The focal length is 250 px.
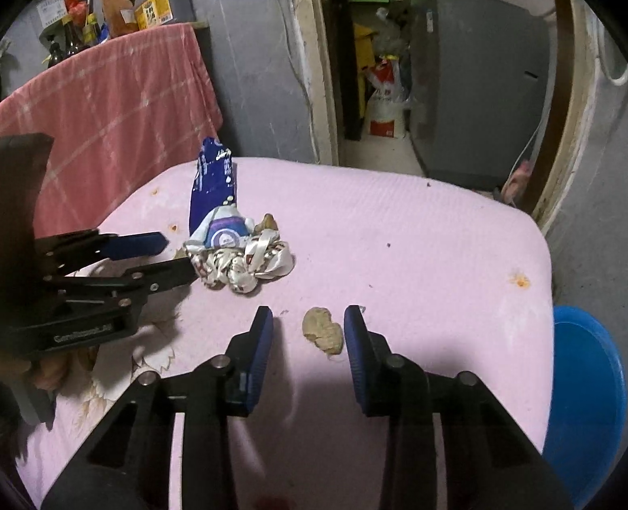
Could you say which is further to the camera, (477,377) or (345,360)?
(345,360)

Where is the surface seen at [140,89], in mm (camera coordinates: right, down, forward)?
(-285, -275, 265)

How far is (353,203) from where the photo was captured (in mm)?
180

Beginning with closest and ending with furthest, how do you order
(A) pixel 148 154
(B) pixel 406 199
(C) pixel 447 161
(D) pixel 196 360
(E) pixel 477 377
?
(E) pixel 477 377 → (D) pixel 196 360 → (B) pixel 406 199 → (A) pixel 148 154 → (C) pixel 447 161

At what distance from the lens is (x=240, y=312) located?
0.14 m

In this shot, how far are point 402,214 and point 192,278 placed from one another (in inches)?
5.94

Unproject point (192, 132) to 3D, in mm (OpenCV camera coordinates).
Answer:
(-247, -252, 422)

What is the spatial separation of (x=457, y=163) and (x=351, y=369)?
1.03 meters

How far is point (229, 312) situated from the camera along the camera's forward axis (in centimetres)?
13.6

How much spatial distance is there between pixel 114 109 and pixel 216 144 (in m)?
0.23

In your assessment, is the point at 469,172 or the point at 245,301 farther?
the point at 469,172

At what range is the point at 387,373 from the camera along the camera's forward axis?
70 mm

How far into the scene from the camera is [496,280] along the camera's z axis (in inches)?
4.59

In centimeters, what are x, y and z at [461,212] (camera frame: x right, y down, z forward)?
(10.9, -3.1, 15.8)

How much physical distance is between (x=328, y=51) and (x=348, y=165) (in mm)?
739

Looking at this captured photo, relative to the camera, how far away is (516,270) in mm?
117

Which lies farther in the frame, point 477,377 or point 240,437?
point 240,437

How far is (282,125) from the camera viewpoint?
0.56 metres

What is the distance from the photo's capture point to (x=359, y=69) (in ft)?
3.52

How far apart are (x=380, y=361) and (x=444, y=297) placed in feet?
0.21

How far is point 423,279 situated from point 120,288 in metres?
0.17

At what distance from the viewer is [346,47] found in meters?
0.93

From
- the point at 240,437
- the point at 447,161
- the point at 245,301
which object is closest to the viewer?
the point at 240,437
